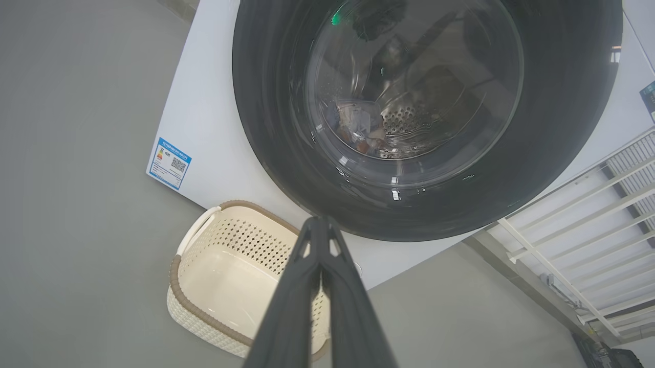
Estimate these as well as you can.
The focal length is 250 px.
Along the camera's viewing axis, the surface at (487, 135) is 14.0 in out.
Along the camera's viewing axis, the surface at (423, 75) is 13.9 in out.
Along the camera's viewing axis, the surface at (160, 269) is 17.2 in out.
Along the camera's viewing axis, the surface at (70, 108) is 20.3 in out.
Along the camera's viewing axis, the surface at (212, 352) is 15.9 in out.
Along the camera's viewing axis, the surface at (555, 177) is 12.9 in out.
